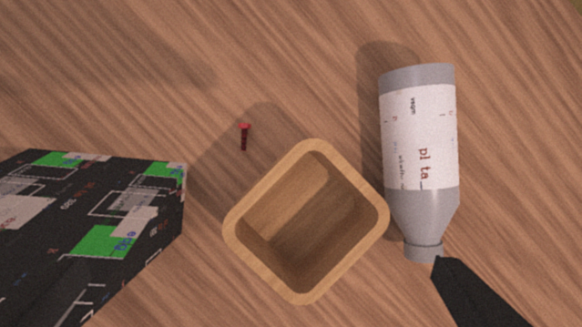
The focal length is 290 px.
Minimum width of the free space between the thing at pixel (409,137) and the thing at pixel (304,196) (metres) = 0.014
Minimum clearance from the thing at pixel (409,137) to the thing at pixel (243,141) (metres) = 0.107
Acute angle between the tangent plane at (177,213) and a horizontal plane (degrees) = 90
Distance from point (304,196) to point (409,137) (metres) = 0.095
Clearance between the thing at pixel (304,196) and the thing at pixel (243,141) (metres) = 0.023
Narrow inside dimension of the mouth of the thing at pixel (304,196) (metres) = 0.070
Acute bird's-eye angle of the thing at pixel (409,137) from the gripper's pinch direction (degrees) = 86
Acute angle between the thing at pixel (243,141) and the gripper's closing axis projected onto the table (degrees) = 87
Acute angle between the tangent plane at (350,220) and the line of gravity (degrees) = 0
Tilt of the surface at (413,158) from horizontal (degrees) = 36
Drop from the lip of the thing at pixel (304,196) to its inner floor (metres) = 0.056
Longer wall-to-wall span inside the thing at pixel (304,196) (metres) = 0.080
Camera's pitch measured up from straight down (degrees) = 5
